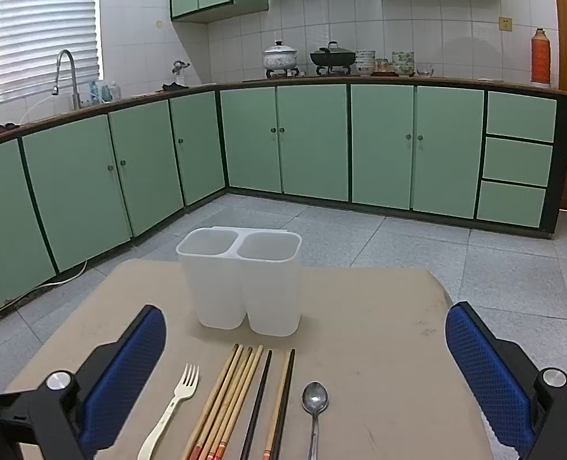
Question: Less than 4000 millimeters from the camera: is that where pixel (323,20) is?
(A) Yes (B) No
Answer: (A) Yes

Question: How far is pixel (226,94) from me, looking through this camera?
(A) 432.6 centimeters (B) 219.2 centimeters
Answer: (B) 219.2 centimeters

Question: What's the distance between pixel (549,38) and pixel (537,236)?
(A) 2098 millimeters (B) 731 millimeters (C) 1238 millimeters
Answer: (C) 1238 millimeters

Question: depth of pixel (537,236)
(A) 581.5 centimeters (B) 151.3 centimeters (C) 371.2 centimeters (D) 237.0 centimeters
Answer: (B) 151.3 centimeters

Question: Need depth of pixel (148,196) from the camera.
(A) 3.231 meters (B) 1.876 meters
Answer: (B) 1.876 meters

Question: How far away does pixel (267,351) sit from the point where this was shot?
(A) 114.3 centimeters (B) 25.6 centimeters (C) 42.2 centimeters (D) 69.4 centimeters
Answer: (C) 42.2 centimeters

